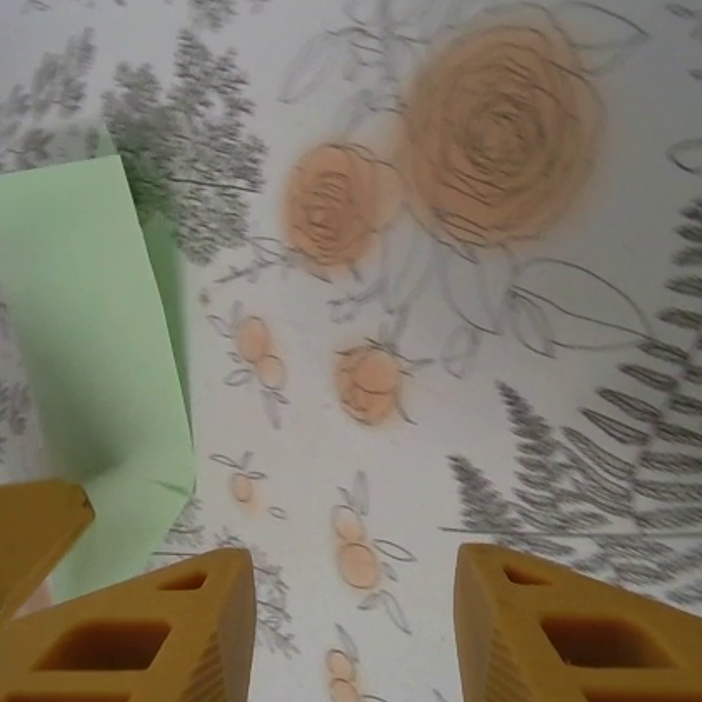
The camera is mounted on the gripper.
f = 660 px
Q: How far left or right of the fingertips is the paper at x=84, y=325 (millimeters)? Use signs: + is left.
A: +85
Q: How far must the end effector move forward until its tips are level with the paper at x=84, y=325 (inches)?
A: 4.6
